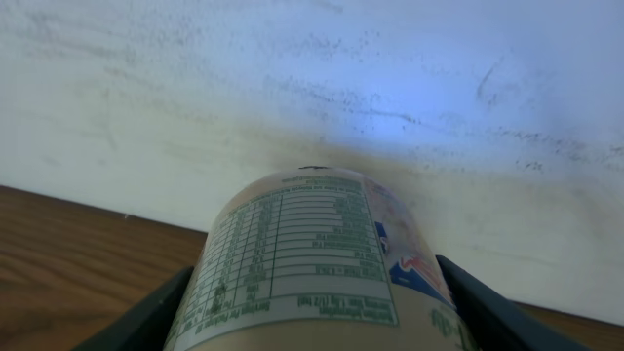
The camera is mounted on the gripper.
What's the distance from my viewpoint to the surface at (536, 330)? No need to be exact. Tell me briefly.
Maybe 6 centimeters.
Tell me: the surface at (218, 158) or the surface at (567, 301), which is nearer the camera? Tell me briefly.
The surface at (218, 158) is nearer.
Work out whether the surface at (449, 279) or the surface at (561, 64) is the more distant one. Tell me briefly.
It would be the surface at (561, 64).
How far is it from the surface at (218, 158) over to the surface at (567, 301)? No need to be exact. Tell me briefly.
It comes to 28 centimeters.
Could you work out the distance between the surface at (44, 210) and the surface at (536, 330)? No need to be exact. Tell me briefly.
The distance is about 32 centimeters.
Say how far the surface at (560, 244) is from the surface at (449, 279). No need to be exact. Tell me briefly.
~17 centimeters
